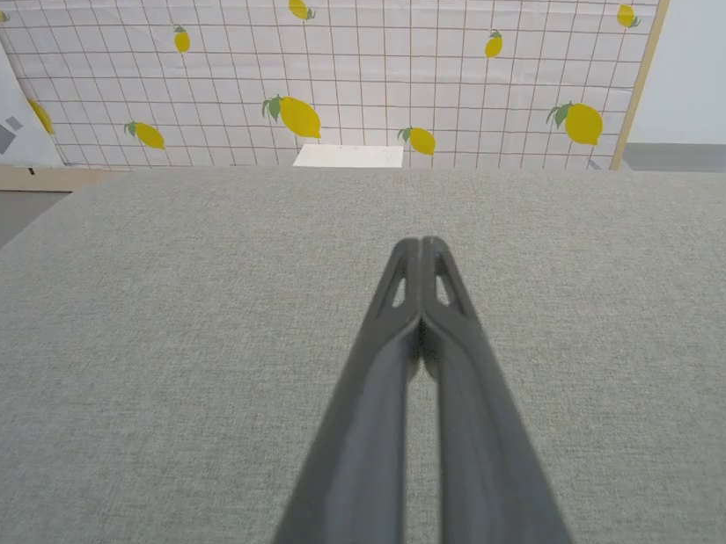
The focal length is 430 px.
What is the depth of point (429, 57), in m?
0.839
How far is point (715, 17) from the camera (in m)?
0.947
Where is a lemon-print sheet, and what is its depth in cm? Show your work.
Position in the image: (219, 41)
Edge pixels: (5, 45), (646, 45)
Span in the image = 646 − 5 = 641 px
Real span ≈ 127.3 cm
Distance = focal length × real span ÷ span in the image = 430 × 127.3 ÷ 641 = 85.4 cm
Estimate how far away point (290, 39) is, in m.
0.829
